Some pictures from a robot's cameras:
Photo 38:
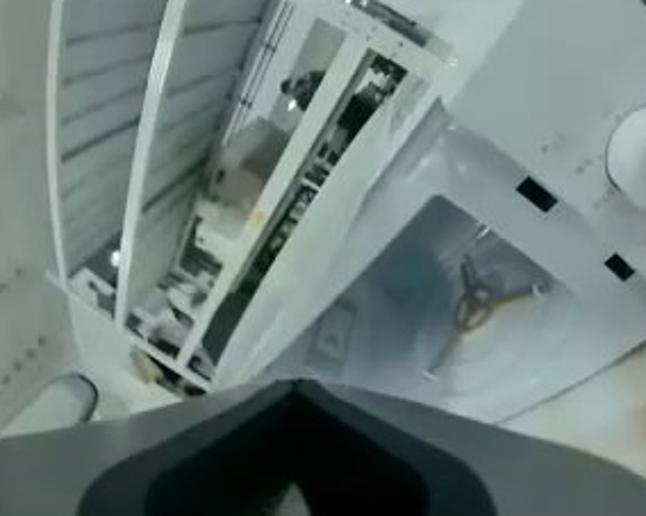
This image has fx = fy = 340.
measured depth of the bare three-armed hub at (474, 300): 16 inches
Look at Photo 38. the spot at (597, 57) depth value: 4 inches
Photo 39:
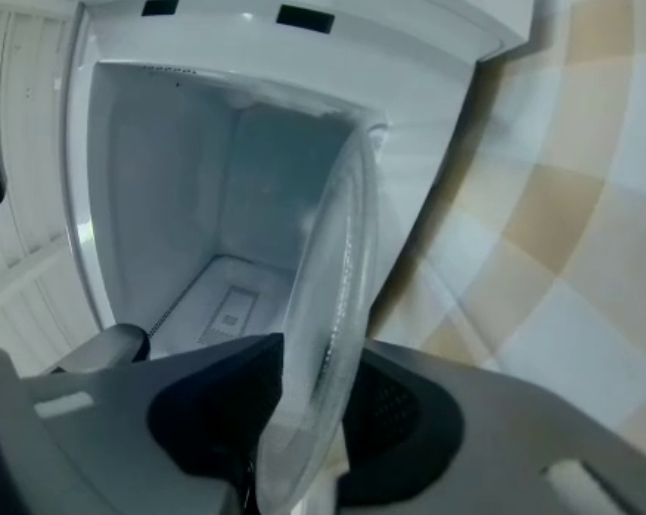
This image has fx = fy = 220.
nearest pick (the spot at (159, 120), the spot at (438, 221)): the spot at (438, 221)
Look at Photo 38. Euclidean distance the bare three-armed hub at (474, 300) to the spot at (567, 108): 13 inches
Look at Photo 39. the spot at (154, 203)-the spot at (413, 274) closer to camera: the spot at (413, 274)
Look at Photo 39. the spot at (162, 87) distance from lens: 5 inches
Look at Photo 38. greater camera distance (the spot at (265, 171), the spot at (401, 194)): the spot at (265, 171)
